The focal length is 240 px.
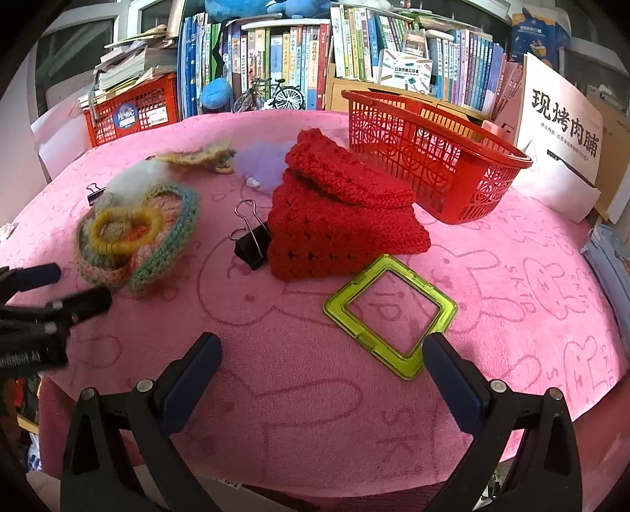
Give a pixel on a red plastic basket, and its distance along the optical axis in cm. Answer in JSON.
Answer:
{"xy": [433, 157], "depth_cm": 17.3}

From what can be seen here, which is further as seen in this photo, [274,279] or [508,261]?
[508,261]

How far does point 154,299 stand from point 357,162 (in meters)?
0.170

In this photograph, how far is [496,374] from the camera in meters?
0.104

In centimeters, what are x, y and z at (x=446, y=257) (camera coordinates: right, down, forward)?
(9.7, -0.5, 16.9)

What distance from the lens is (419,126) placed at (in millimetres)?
161

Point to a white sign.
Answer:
[558, 129]

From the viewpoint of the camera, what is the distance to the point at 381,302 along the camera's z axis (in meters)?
0.138

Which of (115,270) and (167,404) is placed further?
(115,270)

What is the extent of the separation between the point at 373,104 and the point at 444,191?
0.111m

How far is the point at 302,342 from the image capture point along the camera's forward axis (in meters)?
0.118

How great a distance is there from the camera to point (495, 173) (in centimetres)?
15.1

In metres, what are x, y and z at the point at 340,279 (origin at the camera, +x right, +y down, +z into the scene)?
(0.012, 0.009, 0.147)

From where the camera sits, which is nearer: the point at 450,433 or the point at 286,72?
the point at 450,433

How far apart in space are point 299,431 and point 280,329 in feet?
0.176

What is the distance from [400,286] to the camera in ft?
0.480

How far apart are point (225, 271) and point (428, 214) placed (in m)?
0.180

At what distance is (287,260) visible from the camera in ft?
0.432

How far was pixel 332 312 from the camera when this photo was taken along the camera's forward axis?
0.423 ft
